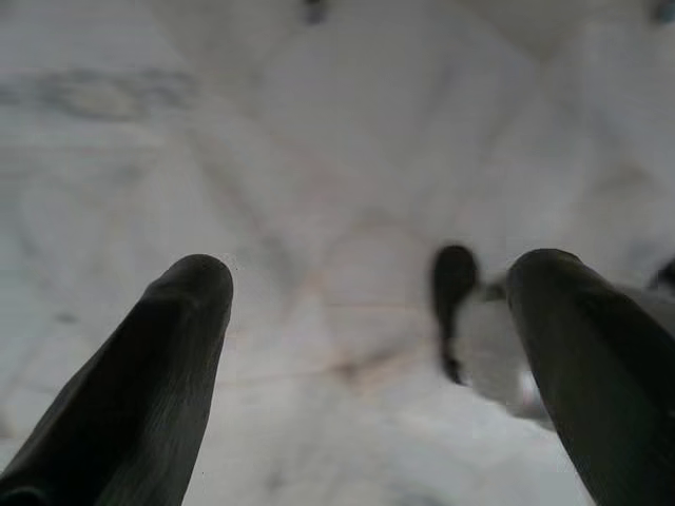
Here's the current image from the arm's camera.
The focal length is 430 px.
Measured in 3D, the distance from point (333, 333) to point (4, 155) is 60.8cm.
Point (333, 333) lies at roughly 59.0cm from the camera.
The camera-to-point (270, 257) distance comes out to 58.8cm.
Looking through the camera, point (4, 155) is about 69.1cm away.
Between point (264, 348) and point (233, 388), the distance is 7.4cm.
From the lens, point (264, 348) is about 59.9cm away.
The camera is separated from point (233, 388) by 60.7cm.
